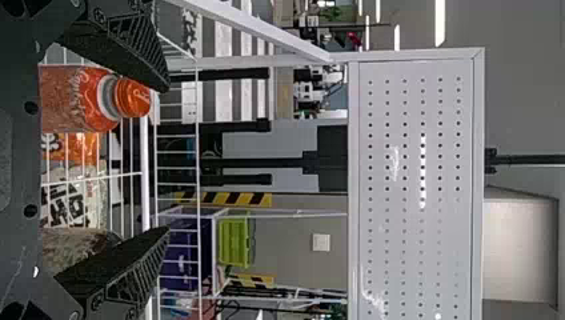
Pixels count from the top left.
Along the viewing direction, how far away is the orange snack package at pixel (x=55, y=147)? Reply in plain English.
Somewhere near 463 millimetres.
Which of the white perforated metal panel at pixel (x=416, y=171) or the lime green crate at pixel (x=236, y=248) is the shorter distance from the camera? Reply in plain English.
The white perforated metal panel is closest.
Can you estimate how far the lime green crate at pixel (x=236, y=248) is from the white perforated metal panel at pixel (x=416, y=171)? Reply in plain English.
They're about 1643 millimetres apart.
